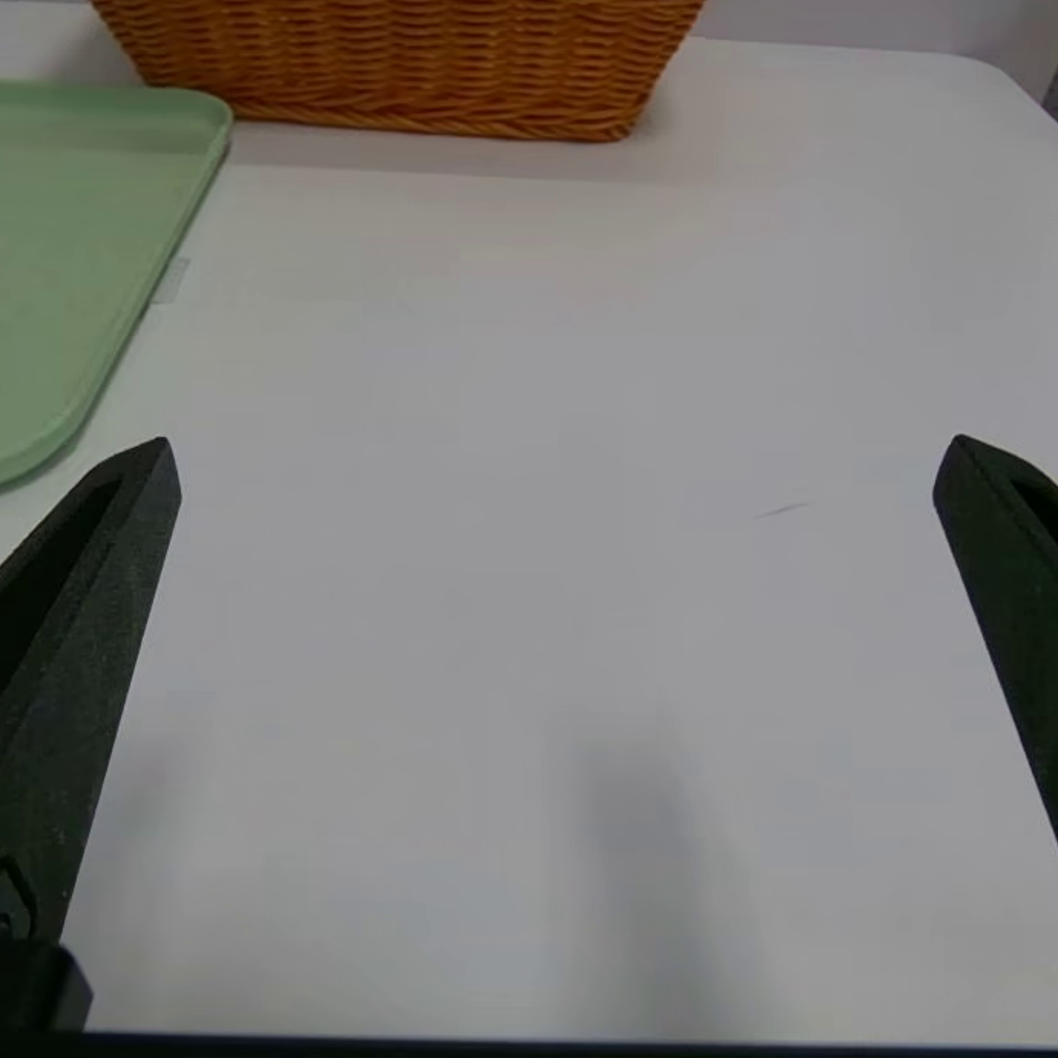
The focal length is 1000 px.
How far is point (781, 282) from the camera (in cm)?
36.8
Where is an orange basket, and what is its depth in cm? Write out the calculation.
Position in the image: (450, 43)
Opposite edges: (121, 47), (676, 47)
Size in the image = 676 - 121 = 555 px
True size ≈ 24.0 cm
Distance = focal length × true size / size in the image = 1000 × 24.0 / 555 = 43.2 cm
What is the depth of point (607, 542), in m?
0.263
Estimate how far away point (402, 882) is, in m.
0.192
